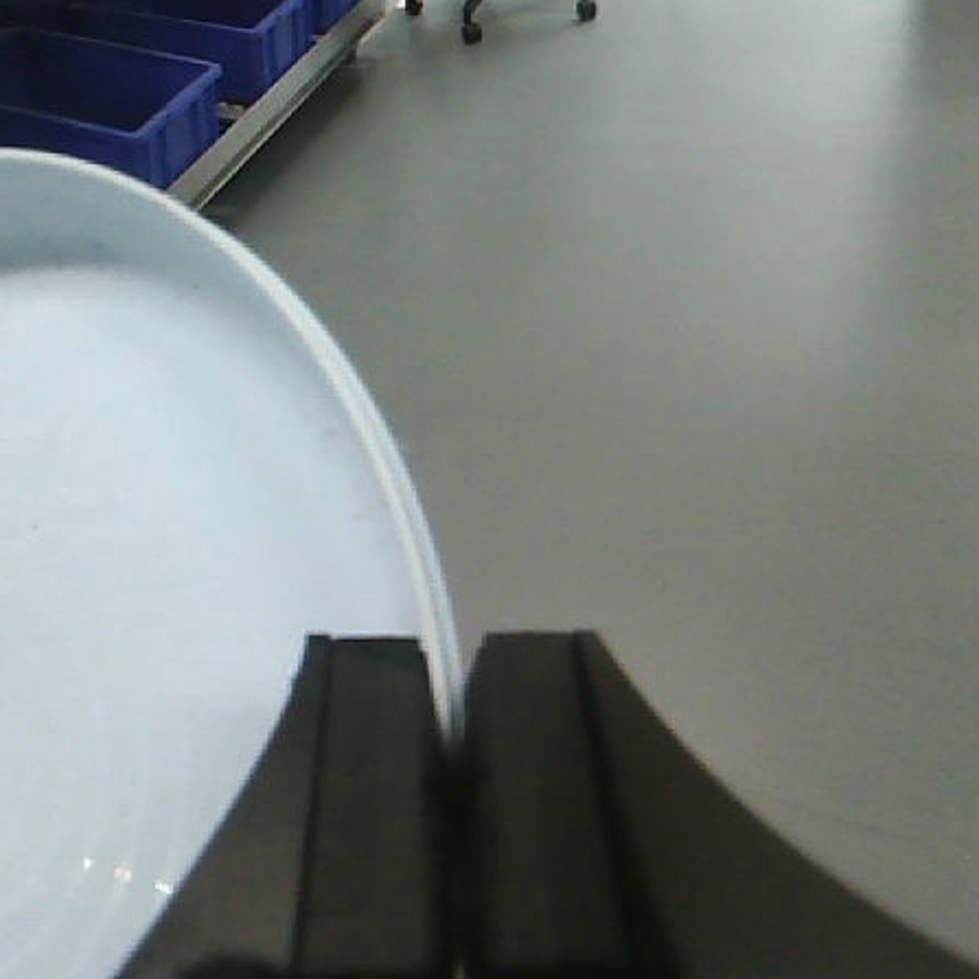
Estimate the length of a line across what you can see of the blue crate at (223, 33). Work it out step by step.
Real size ≈ 54.7 cm
Endpoints: (71, 10), (307, 46)
Apparent size = sqrt((307 - 71)^2 + (46 - 10)^2) = 239 px
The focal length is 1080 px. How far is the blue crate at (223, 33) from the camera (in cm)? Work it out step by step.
Distance = focal length * real size / apparent size = 1080 * 54.7 / 239 = 247.2 cm
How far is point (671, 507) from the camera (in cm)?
154.6
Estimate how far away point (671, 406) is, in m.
1.725
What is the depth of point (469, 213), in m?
2.373
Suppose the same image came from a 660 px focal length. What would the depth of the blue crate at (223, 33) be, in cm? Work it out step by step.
Distance = focal length * real size / apparent size = 660 * 54.7 / 239 = 151.1 cm
